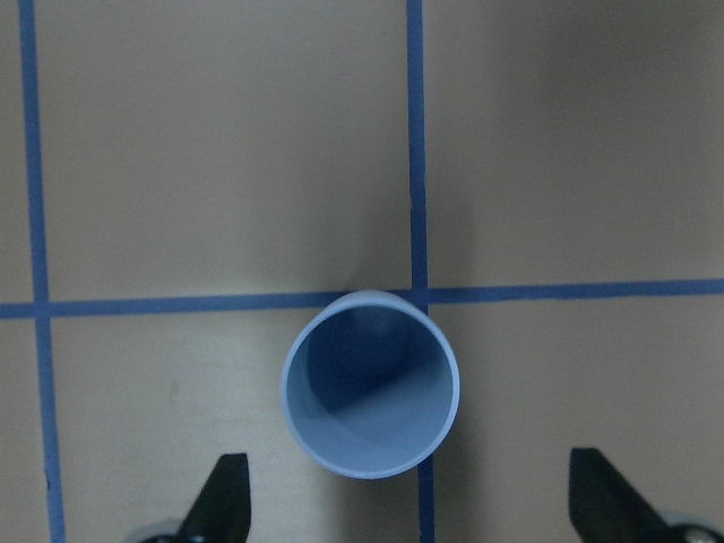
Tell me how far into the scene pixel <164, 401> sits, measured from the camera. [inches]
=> 14.2 inches
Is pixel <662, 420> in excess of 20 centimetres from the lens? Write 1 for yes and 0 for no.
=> 1
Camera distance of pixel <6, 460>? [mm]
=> 366 millimetres
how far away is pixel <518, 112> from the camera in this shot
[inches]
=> 13.4 inches
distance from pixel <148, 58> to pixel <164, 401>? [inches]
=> 8.9 inches
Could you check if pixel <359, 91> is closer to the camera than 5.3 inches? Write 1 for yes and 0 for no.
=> 0
